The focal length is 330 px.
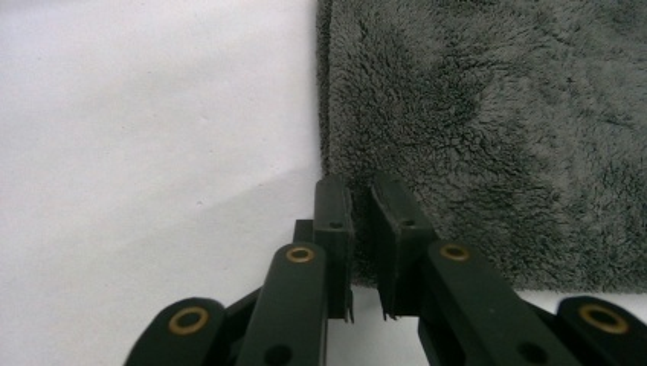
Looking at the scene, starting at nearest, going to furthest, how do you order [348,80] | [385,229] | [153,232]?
[385,229] < [153,232] < [348,80]

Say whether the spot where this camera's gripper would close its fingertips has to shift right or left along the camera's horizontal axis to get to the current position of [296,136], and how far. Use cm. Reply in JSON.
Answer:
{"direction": "left", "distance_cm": 2.0}

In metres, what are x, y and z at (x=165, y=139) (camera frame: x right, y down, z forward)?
(-0.058, -0.016, 0.121)

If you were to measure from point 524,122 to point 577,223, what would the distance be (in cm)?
4.2

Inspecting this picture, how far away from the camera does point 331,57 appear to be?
0.133 meters

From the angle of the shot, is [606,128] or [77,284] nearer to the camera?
[77,284]

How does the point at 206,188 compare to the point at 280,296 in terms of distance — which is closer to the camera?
the point at 280,296

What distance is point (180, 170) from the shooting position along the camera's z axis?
0.117 metres

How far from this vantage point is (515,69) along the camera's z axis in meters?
0.141

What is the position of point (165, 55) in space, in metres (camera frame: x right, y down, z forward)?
(-0.065, -0.052, 0.134)

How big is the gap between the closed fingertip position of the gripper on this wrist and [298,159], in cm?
2.9

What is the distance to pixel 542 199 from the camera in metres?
0.120

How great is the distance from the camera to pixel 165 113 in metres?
0.125

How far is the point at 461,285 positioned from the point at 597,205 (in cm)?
10.2

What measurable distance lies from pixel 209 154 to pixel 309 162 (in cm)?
3.7

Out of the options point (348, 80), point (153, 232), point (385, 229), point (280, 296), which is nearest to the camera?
point (280, 296)

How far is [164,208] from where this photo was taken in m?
0.111

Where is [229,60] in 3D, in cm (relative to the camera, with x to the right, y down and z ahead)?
(-4.0, -5.2, 13.9)

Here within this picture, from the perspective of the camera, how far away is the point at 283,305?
0.182 feet

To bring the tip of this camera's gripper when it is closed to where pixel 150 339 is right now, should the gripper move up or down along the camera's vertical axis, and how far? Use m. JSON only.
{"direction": "down", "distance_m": 0.016}

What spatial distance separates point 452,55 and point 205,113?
0.104 metres

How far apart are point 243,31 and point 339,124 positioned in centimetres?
6.7

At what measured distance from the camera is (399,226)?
7.6cm

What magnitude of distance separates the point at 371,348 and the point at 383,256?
41 millimetres

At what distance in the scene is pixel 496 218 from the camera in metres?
0.115

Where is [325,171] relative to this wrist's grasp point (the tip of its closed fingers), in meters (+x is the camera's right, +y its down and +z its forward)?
(-0.009, -0.011, 0.001)

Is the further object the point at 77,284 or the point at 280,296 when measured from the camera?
the point at 77,284
